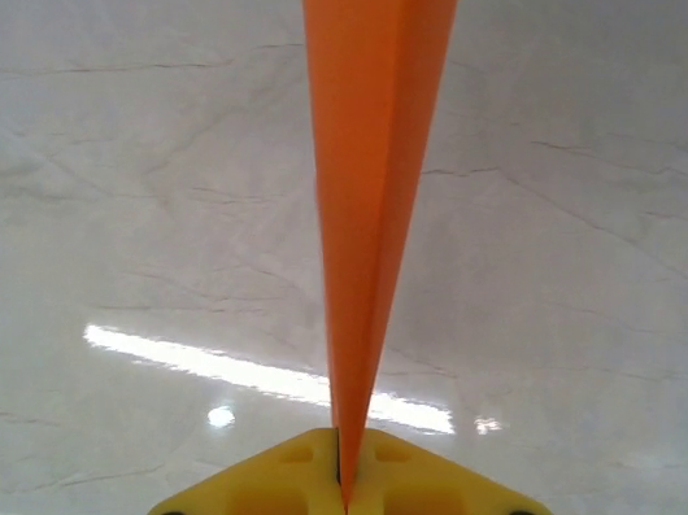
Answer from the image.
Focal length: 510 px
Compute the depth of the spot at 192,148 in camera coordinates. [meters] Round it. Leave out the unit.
0.21
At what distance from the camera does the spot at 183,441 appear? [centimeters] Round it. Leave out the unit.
23
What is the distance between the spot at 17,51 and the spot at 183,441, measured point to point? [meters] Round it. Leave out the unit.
0.18
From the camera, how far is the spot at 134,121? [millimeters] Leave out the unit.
207
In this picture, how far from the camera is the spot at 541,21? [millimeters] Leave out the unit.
187
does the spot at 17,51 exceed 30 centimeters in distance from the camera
no
